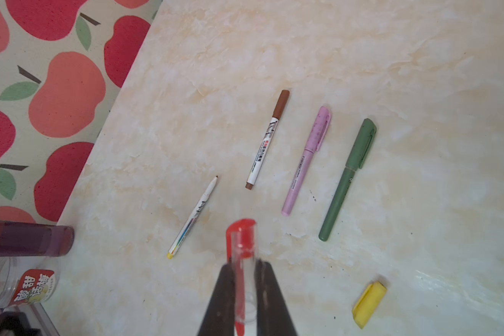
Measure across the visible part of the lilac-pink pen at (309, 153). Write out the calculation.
Actual size ≈ 13.5 cm
Edges: (286, 215), (327, 109)
Size in pixels = √((327 - 286)² + (215 - 109)²) = 114 px
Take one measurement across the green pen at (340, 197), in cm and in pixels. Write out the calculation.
Actual size ≈ 13.8 cm
Edges: (322, 240), (372, 121)
Size in pixels = √((372 - 322)² + (240 - 121)²) = 129 px
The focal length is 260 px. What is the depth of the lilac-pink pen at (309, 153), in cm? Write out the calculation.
Depth = focal length · actual size / size in pixels = 260 · 13.5 / 114 = 30.8 cm
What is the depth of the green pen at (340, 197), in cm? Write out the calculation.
Depth = focal length · actual size / size in pixels = 260 · 13.8 / 129 = 27.8 cm
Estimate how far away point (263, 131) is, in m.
0.376
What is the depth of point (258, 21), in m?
0.461
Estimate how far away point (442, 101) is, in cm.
27.6
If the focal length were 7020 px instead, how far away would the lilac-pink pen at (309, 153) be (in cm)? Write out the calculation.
Depth = focal length · actual size / size in pixels = 7020 · 13.5 / 114 = 831.3 cm
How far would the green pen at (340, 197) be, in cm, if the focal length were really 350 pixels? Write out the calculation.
Depth = focal length · actual size / size in pixels = 350 · 13.8 / 129 = 37.4 cm
